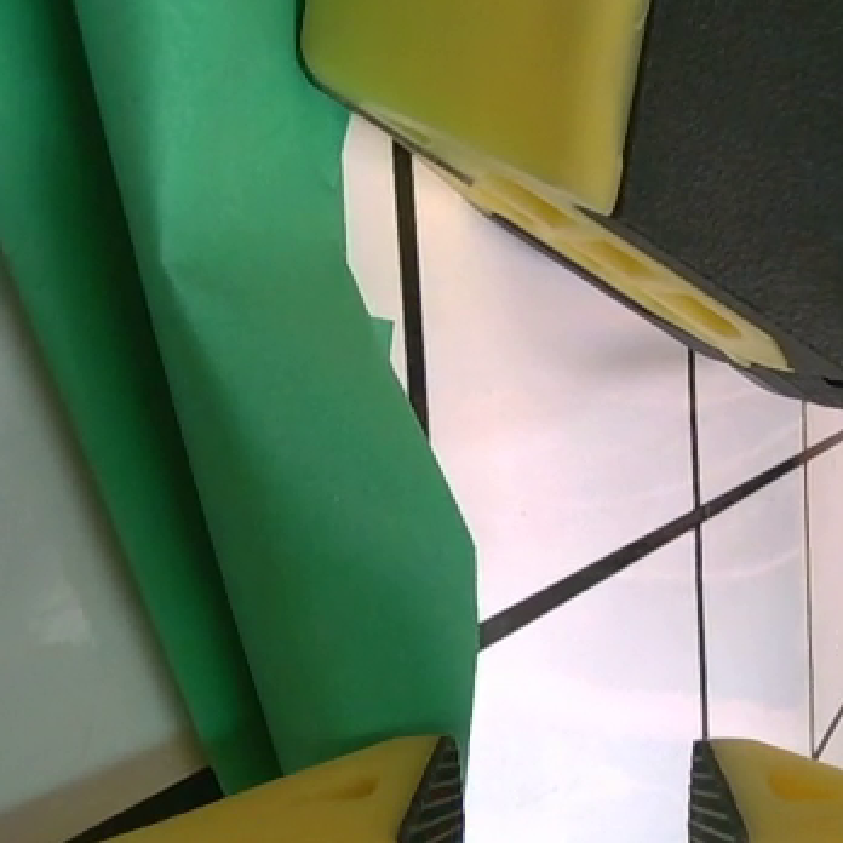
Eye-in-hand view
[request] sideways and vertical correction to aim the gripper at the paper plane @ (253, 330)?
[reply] 29 millimetres left, then 42 millimetres up
